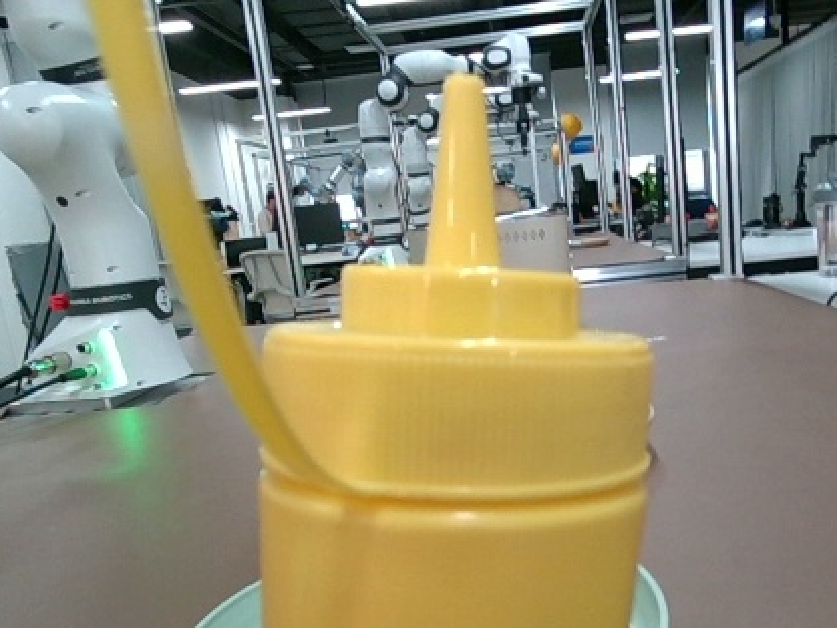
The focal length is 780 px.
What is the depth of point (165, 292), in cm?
106.2
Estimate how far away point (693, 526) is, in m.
0.446
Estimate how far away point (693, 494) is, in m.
0.491
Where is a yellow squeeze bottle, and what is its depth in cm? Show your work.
Location: (447, 594)
Edge pixels: (264, 474), (642, 480)
Apparent span = √((642 − 264)² + (480 − 474)²) = 378 px
Physical span ≈ 4.7 cm
Depth = focal length × physical span / apparent span = 780 × 4.7 / 378 = 9.7 cm
